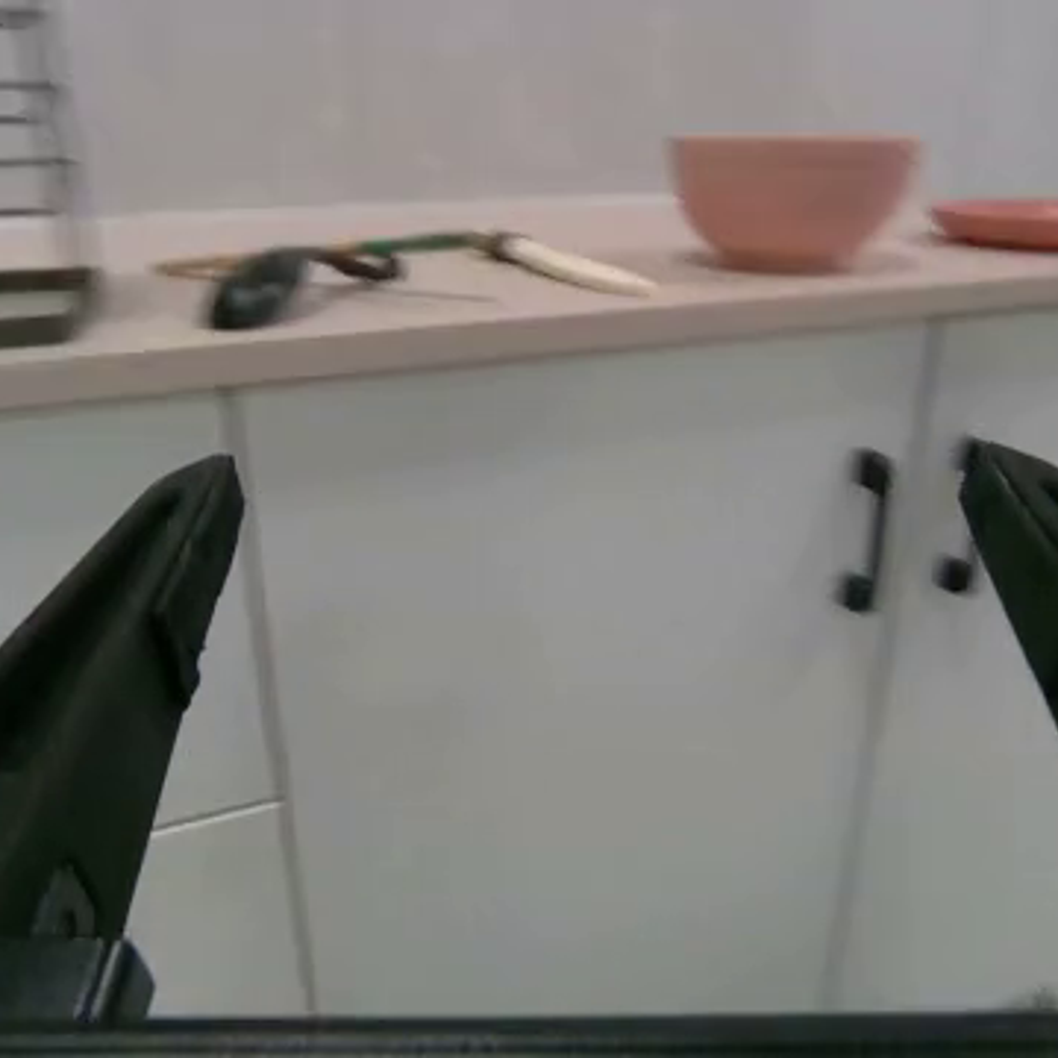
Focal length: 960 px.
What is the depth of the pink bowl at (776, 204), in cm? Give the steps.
Physical size ≈ 12.5 cm
Edges: (683, 204), (897, 204)
Size in pixels = 897 - 683 = 214 px
Distance from the camera = focal length · physical size / size in pixels = 960 · 12.5 / 214 = 56.1 cm
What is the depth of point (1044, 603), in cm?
11.1
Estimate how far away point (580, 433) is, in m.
0.493
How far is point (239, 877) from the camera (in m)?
0.504
